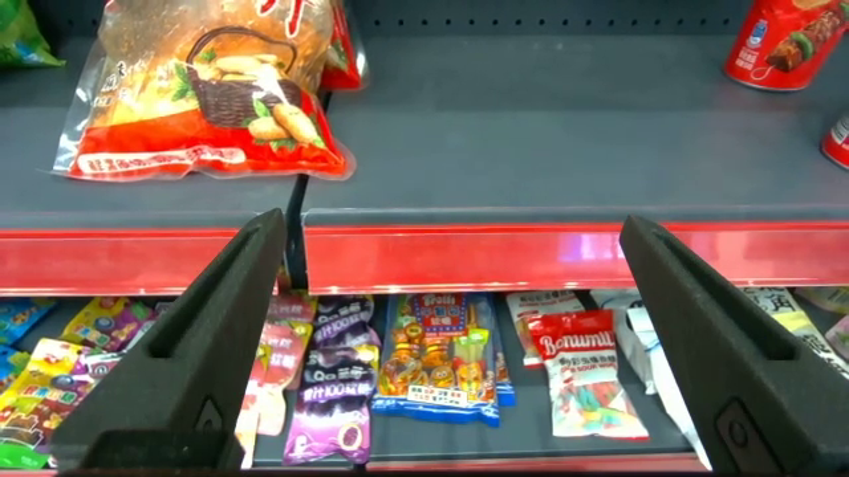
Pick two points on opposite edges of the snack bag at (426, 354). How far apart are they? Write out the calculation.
Actual span ~ 12.9 cm
Opposite edges: (383, 350), (494, 361)
Span in the image = sqrt((494 - 383)**2 + (361 - 350)**2) = 112 px
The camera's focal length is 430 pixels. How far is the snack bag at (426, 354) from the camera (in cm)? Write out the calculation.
Depth = focal length * actual span / span in the image = 430 * 12.9 / 112 = 49.5 cm
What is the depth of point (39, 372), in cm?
54.0
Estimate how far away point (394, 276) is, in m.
0.23
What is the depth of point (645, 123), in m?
0.30
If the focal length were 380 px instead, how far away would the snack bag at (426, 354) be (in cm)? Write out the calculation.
Depth = focal length * actual span / span in the image = 380 * 12.9 / 112 = 43.8 cm
